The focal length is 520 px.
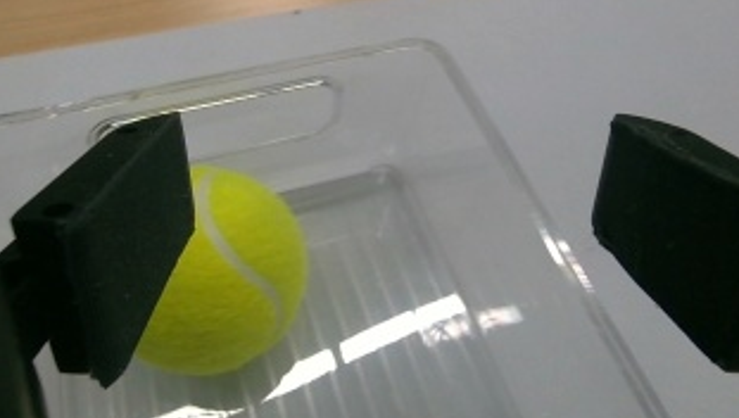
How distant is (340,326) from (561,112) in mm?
162

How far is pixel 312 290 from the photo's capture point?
7.97 inches

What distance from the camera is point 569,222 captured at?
23.5cm

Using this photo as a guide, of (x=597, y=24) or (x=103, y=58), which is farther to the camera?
(x=597, y=24)

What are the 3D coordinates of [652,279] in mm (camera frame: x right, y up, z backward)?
(48, -12, -88)

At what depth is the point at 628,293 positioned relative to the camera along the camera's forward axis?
0.221 meters

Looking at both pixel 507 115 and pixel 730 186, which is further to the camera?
pixel 507 115

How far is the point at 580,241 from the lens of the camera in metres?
0.231

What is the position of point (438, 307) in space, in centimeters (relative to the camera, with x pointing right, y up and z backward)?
(2.7, -3.9, -20.6)

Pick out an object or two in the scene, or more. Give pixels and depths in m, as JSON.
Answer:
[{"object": "ball", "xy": [219, 269], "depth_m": 0.149}]

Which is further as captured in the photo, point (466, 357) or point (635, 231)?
point (466, 357)

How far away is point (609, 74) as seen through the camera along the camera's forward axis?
0.940ft

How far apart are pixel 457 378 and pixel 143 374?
111mm

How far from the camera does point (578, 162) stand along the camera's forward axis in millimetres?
253

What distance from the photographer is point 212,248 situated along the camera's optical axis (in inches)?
5.82

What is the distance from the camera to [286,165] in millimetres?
229

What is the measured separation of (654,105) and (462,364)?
186 mm

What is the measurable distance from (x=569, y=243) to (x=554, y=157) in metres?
0.046
